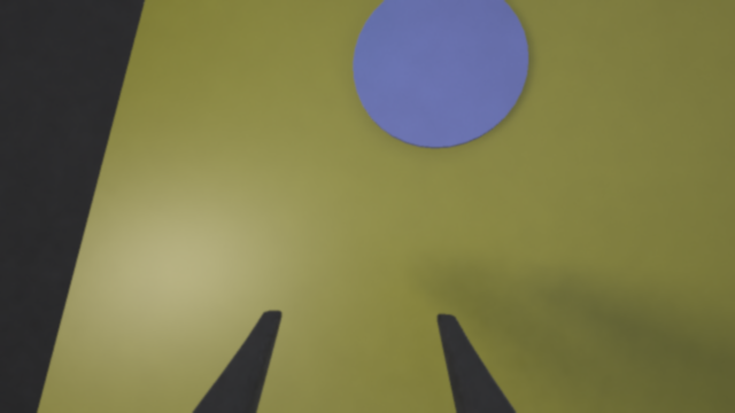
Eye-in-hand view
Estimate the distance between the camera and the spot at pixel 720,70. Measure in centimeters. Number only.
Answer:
18.1
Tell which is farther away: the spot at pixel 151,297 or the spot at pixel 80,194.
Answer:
spot at pixel 80,194
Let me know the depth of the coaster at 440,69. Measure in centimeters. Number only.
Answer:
19.6
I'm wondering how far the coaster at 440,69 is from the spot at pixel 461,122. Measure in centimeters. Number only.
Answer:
3.0
